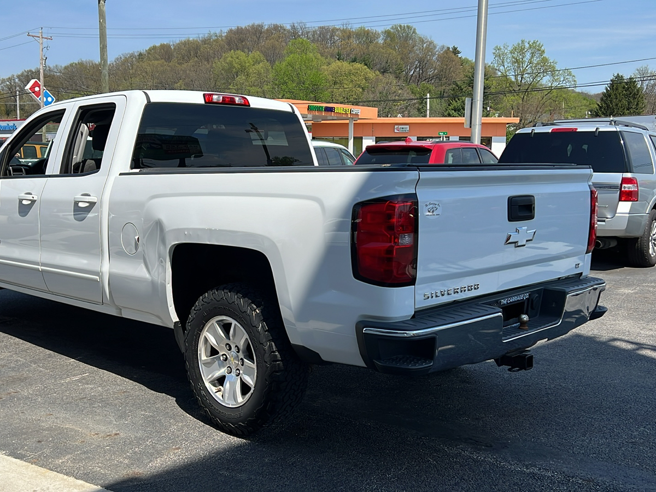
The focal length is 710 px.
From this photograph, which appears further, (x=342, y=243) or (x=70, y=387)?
(x=70, y=387)

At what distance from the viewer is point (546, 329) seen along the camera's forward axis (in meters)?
4.18

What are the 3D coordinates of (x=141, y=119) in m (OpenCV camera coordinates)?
(-1.30, -0.88, 4.93)

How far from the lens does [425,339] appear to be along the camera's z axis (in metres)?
3.34

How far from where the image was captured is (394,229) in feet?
11.0

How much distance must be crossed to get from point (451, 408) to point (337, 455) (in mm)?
1108

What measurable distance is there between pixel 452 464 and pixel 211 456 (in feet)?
4.22

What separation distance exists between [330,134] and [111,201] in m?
55.1

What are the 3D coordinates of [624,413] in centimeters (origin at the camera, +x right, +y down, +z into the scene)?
(187, 106, 460)

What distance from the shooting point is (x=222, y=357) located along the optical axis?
4.15 m

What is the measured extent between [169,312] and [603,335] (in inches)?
163

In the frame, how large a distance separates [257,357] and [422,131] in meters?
57.0

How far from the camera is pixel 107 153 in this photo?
4822mm

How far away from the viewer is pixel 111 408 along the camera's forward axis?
455cm

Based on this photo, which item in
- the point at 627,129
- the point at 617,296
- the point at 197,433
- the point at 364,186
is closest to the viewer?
the point at 364,186

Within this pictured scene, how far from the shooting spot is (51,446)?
3.91 meters

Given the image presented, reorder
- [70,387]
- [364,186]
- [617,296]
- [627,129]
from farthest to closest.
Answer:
[627,129]
[617,296]
[70,387]
[364,186]

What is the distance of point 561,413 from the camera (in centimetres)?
459

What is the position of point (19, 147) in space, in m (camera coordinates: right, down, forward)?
(-2.62, -0.84, 5.92)

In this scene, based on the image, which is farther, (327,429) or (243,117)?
(243,117)

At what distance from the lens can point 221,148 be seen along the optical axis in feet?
17.6

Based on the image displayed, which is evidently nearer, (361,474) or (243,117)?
(361,474)

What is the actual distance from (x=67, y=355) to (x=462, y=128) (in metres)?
55.7
